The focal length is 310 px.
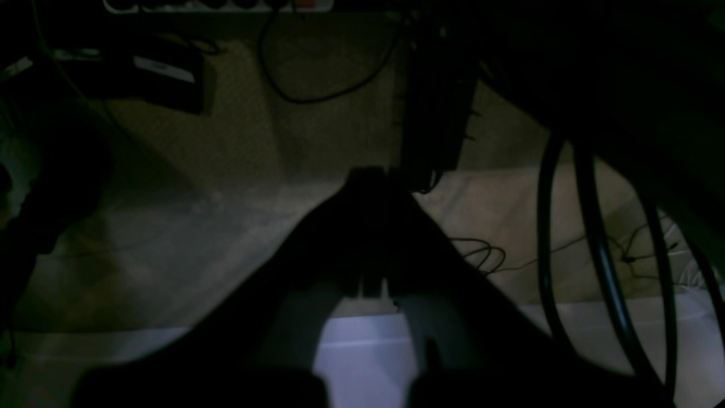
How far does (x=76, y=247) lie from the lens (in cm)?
71.3

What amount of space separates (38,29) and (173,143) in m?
0.219

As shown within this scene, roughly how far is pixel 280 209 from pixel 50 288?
0.691 metres

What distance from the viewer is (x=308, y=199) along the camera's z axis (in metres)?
0.667

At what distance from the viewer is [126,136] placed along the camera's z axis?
1.790 feet

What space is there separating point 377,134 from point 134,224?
571 mm

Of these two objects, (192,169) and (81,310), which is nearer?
(192,169)

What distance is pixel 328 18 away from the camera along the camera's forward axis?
452 millimetres

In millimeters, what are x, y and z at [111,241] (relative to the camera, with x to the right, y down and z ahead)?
(-595, 80, 706)

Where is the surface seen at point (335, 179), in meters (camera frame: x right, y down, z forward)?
(-0.068, -0.058, 0.636)

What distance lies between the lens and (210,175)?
613 millimetres

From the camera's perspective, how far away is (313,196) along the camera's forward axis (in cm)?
66.1

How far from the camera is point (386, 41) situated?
1.548 feet

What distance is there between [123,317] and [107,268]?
0.225m

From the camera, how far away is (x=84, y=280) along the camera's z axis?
78.8 centimetres

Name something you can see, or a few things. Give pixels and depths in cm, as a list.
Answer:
- black box (170, 85): 48.0 cm
